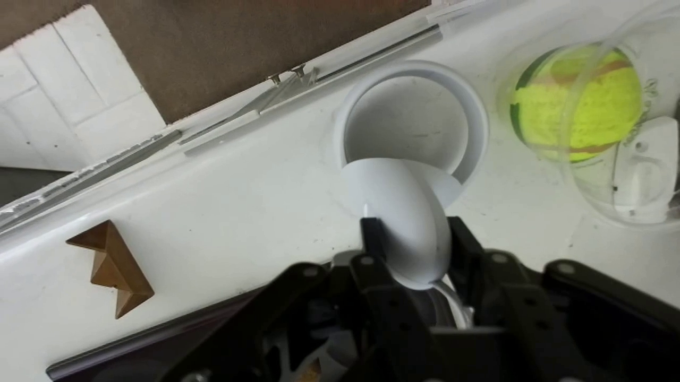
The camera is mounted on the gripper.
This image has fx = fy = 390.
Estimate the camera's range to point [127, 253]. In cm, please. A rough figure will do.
around 27 centimetres
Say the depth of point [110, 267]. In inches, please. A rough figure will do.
around 10 inches
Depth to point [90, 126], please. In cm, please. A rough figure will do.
around 144 centimetres
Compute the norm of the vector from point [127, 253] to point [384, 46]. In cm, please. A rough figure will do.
around 120 centimetres
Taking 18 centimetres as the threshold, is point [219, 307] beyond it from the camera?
yes
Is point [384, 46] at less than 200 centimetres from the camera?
yes
